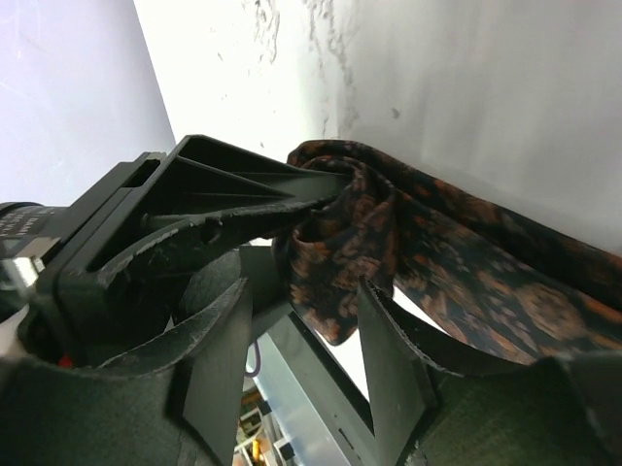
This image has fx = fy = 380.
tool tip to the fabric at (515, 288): 74 millimeters
